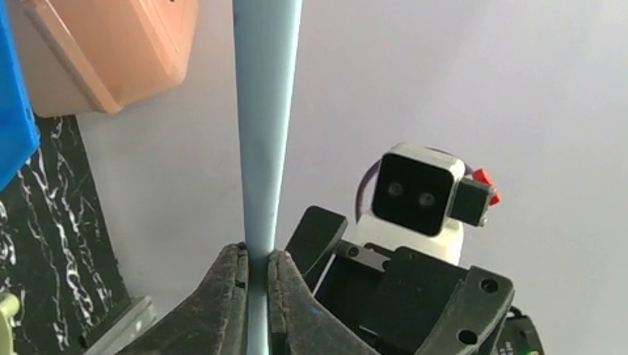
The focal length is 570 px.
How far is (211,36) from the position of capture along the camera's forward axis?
79.6 cm

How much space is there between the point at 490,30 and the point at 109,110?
1.617ft

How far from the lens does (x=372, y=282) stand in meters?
0.30

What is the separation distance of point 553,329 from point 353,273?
0.64 meters

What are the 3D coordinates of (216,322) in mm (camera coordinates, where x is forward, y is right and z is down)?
(89, -16, 23)

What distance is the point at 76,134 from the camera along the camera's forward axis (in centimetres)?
80.3

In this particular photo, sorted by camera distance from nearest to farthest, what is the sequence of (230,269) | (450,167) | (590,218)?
1. (230,269)
2. (450,167)
3. (590,218)

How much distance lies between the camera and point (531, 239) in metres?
0.80

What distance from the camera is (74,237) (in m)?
0.75

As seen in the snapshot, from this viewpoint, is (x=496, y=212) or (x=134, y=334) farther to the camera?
(x=134, y=334)

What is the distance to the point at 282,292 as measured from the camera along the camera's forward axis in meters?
0.11

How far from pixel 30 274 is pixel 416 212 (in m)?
0.52

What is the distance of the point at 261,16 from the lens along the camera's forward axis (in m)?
0.09

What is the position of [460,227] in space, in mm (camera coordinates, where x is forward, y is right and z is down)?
(318, 79, 27)

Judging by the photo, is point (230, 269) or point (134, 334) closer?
point (230, 269)

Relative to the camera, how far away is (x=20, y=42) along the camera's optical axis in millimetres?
614

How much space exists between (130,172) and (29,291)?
0.26 metres

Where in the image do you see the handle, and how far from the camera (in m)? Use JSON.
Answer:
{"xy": [272, 66], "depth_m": 0.098}
